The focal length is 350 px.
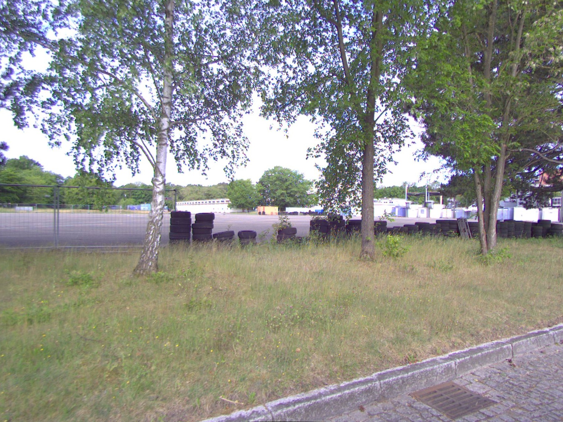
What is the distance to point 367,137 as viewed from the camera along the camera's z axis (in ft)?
26.0

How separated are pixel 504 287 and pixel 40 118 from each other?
9.49 m

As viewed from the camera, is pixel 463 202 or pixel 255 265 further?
pixel 463 202

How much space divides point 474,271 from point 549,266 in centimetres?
195

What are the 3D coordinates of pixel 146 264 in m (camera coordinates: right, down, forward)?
(-2.38, 0.91, 6.13)

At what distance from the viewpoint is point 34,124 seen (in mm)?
7271

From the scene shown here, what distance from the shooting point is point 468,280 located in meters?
6.23

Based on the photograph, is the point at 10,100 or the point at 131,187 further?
the point at 131,187

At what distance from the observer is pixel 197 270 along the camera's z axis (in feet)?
20.8

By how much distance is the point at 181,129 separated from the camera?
9.11 metres

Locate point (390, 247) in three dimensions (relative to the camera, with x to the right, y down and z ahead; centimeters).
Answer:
(269, 85, 847)

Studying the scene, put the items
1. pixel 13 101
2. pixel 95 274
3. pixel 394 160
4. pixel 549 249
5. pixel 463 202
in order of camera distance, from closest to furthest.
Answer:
pixel 95 274 → pixel 13 101 → pixel 394 160 → pixel 549 249 → pixel 463 202

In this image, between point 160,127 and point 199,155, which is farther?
point 199,155

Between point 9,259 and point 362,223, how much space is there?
7.82 metres

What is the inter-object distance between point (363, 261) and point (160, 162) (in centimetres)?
471

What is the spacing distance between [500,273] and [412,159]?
475 cm

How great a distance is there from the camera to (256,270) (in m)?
6.53

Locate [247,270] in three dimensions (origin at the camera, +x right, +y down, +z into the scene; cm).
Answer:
(-62, 107, 644)

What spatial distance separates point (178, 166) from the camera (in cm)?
771

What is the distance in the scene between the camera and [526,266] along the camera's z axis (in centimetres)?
780

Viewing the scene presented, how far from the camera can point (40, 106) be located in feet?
24.1

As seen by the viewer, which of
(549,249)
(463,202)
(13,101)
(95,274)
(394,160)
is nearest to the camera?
(95,274)

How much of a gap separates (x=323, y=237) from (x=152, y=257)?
20.7 feet
